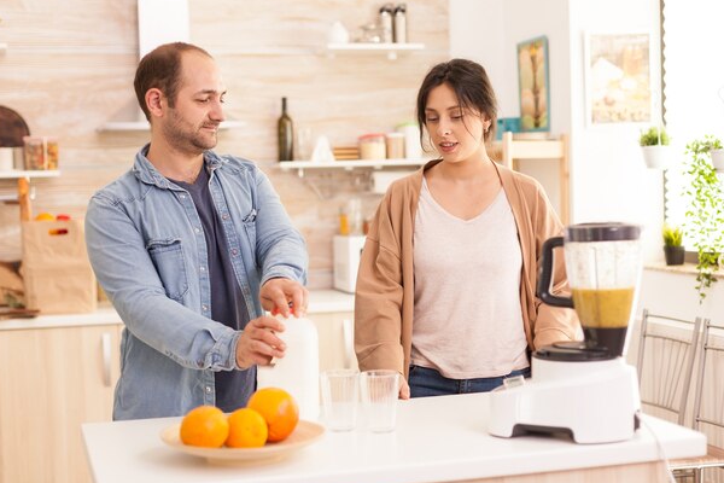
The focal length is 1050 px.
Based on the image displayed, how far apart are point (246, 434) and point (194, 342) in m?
0.39

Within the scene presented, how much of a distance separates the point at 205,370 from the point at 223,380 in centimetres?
9

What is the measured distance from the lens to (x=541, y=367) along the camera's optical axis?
6.23 ft

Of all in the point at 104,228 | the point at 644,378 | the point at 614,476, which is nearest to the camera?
the point at 614,476

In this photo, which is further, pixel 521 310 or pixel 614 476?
pixel 521 310

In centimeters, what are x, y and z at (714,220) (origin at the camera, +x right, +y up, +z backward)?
(135, 8, -400)

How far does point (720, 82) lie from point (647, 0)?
19.5 inches

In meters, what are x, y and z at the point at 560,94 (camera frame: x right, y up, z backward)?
(0.84, 0.62, -4.41)

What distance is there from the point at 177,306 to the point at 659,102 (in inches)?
114

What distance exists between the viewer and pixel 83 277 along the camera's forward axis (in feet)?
13.6

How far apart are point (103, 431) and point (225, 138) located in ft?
9.31

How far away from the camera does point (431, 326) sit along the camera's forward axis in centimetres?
254

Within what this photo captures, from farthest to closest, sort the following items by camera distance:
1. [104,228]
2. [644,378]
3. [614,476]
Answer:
1. [644,378]
2. [104,228]
3. [614,476]

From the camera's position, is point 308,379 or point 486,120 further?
point 486,120

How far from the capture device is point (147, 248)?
2280mm

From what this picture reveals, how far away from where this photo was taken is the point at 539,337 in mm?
2495

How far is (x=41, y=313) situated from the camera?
413cm

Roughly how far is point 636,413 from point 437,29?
10.9 feet

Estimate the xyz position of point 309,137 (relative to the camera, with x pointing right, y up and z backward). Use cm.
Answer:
(-24, 47, -474)

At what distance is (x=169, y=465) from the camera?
5.76 ft

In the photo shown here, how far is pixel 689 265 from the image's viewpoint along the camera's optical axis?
13.8 feet

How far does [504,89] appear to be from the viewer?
4.96 metres

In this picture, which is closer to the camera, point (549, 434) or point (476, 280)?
point (549, 434)
